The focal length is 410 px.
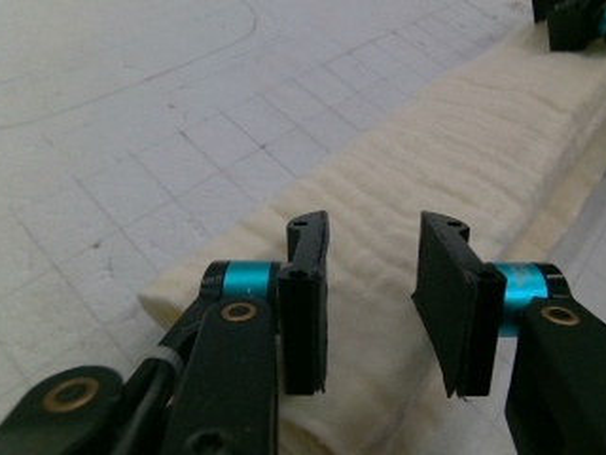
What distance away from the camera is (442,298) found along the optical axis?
0.262 feet

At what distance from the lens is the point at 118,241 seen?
13.1 centimetres

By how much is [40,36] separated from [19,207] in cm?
8.9

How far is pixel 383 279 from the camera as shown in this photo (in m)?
0.10

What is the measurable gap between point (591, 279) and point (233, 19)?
200 millimetres

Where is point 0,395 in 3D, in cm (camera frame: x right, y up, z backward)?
(-7.2, -4.0, -10.4)

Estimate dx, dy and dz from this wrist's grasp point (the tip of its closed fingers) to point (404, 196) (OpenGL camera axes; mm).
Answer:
(14, 17, -17)

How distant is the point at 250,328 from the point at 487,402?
0.293ft

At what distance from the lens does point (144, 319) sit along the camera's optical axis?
0.12 m

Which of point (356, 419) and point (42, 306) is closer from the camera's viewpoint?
point (356, 419)

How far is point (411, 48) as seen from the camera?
22.1 cm

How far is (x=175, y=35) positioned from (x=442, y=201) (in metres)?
0.15

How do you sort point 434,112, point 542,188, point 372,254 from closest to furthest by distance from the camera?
point 372,254 → point 542,188 → point 434,112

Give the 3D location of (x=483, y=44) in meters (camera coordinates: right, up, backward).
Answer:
(0.108, 0.109, -0.237)

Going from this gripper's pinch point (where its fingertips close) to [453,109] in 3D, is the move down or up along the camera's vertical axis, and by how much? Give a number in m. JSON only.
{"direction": "up", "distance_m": 0.055}

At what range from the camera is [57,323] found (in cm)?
11.5

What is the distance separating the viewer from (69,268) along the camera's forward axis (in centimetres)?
12.4

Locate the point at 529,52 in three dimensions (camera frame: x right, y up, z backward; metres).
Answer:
(0.113, 0.087, -0.195)

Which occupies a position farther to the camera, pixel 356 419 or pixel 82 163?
pixel 82 163

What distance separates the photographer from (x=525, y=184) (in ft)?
0.42

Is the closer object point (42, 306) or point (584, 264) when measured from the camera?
point (42, 306)

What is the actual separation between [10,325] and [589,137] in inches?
8.84

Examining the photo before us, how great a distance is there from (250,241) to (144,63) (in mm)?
109

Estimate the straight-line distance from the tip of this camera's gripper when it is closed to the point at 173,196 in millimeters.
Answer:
72

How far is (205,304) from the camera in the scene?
0.259ft

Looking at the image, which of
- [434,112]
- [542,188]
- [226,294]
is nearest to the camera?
[226,294]

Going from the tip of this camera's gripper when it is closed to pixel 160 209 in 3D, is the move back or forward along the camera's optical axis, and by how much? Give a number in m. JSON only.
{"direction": "forward", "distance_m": 0.027}
